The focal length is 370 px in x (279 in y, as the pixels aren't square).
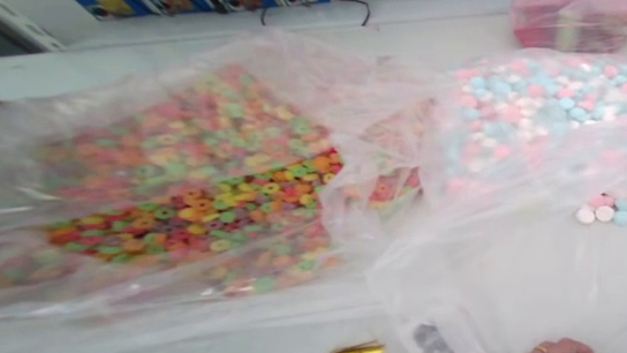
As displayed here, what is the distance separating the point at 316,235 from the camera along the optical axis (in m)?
0.534

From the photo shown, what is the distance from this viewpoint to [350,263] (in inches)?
18.25

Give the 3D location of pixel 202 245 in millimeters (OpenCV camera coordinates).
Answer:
(-106, 103, 562)

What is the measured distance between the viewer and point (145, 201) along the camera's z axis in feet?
1.981

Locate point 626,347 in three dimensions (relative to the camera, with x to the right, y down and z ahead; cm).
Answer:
(26.6, 23.2, 27.8)

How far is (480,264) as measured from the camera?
0.412m

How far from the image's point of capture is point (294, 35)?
1.736 feet

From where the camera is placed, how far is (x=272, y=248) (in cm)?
53.1

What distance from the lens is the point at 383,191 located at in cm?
52.1

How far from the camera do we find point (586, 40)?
63.0cm

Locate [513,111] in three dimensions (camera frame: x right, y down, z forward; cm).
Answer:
(24.2, -12.6, 48.5)

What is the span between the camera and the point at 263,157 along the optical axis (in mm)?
583
